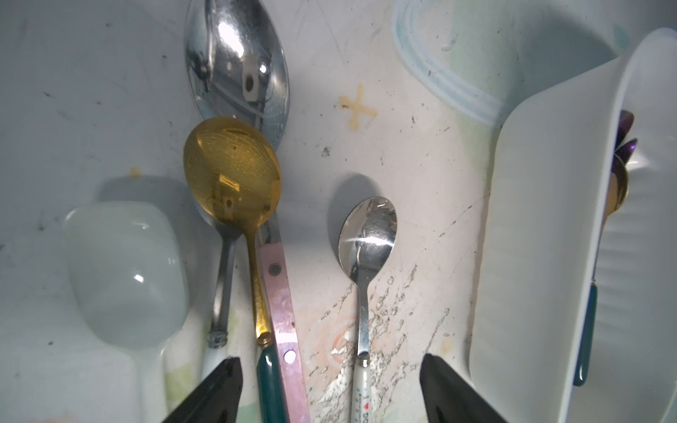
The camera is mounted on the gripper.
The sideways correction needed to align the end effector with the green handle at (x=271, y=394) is 3.0 centimeters left.
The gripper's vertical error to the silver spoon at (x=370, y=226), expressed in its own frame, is 3.2 centimeters up.
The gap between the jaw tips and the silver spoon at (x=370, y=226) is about 5.8 centimeters.
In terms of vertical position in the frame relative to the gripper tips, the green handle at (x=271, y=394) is further down.
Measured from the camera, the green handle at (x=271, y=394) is 11.9 centimeters away.
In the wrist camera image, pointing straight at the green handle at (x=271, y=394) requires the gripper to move down.
